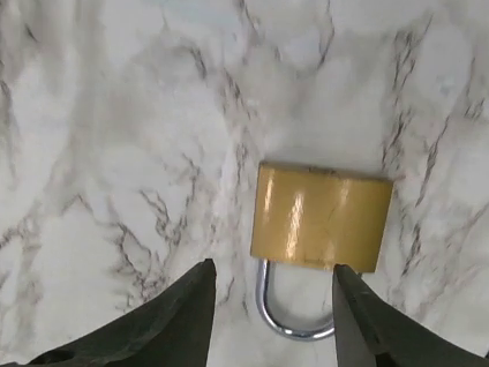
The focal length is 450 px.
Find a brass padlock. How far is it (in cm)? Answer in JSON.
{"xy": [320, 217], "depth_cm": 21.9}
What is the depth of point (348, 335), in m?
0.110
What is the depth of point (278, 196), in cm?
21.8
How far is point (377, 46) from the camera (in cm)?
21.2
